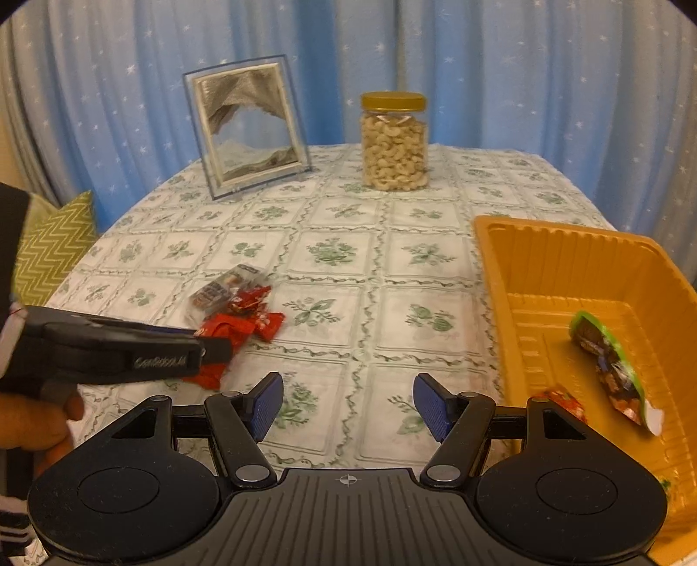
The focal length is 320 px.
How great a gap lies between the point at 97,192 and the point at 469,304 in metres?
1.26

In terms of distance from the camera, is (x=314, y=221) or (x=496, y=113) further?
(x=496, y=113)

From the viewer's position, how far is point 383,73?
1.854ft

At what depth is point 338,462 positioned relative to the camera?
179mm

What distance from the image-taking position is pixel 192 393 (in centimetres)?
22.0

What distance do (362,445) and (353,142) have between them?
667 millimetres

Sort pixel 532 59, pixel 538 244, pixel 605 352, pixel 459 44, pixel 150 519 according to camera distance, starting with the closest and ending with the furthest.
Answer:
pixel 150 519 < pixel 605 352 < pixel 538 244 < pixel 532 59 < pixel 459 44

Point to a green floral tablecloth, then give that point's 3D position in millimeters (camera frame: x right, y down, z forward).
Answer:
(331,253), at (-16, -51, 340)

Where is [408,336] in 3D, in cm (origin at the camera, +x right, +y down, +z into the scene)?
(4.7, 2.7, 24.8)

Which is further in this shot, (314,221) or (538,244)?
(314,221)

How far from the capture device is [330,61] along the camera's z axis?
1.996 feet

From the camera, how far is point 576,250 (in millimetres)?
237

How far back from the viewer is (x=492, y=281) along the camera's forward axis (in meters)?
0.19

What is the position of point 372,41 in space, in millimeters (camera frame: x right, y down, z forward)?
(51, -534, 512)

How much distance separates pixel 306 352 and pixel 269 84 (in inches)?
17.38

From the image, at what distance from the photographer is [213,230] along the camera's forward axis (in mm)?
398

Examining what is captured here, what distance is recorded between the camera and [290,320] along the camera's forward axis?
0.27 m

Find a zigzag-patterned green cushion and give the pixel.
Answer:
(52, 253)

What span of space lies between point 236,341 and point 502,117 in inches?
28.08
